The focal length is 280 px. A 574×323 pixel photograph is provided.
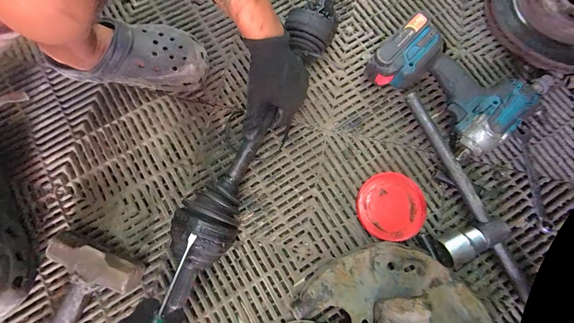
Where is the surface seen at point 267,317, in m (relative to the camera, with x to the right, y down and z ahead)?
(-0.027, 0.224, 0.400)

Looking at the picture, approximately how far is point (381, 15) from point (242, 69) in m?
0.276

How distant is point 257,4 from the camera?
330 millimetres

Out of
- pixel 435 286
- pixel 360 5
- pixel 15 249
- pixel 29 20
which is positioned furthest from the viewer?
pixel 360 5

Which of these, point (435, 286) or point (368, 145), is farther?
point (368, 145)

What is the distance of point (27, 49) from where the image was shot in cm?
48.5

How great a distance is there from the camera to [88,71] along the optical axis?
0.433 metres

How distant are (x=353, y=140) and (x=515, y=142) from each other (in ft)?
0.841

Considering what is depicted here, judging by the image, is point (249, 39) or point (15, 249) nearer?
point (249, 39)

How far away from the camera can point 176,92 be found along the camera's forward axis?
0.485 metres

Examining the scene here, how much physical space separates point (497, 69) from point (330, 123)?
1.020ft

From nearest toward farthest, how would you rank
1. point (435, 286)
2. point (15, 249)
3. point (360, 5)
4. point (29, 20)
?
1. point (29, 20)
2. point (435, 286)
3. point (15, 249)
4. point (360, 5)

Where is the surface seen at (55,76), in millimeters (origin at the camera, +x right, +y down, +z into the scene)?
(-403, -148, 485)

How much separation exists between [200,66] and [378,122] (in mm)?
310

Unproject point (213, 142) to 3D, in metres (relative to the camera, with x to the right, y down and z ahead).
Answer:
(-0.122, -0.031, 0.467)

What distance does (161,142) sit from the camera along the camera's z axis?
46.5 cm

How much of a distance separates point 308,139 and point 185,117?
213 millimetres

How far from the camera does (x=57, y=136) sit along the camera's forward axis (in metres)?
0.465

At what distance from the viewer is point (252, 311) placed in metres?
0.402

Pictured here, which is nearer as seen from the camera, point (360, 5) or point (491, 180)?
point (491, 180)

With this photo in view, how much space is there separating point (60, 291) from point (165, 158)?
0.787 ft

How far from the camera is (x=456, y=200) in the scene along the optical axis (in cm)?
43.5

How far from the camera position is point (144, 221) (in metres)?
0.437
